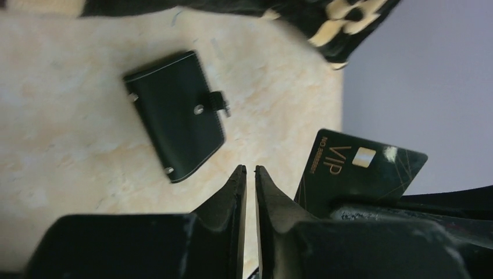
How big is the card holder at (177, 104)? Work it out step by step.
True span ~ 10.4 cm
Edges: (159, 61), (206, 159)
Span in the image = sqrt((206 - 159)**2 + (159 - 61)**2) = 109 px
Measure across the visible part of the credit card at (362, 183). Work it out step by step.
True span ~ 5.4 cm
Edges: (305, 169), (403, 193)
Span in the image = sqrt((403 - 305)**2 + (193 - 169)**2) = 101 px
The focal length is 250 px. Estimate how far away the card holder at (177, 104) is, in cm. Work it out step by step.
Distance = focal length * true span / span in the image = 250 * 10.4 / 109 = 23.9 cm
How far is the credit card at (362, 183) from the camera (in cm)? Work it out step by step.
Distance = focal length * true span / span in the image = 250 * 5.4 / 101 = 13.4 cm
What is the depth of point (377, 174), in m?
0.132
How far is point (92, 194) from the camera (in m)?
0.196
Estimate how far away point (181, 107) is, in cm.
23.0
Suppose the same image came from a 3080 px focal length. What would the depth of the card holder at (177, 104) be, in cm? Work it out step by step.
Distance = focal length * true span / span in the image = 3080 * 10.4 / 109 = 293.9 cm
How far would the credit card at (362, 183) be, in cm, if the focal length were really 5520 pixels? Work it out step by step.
Distance = focal length * true span / span in the image = 5520 * 5.4 / 101 = 295.1 cm
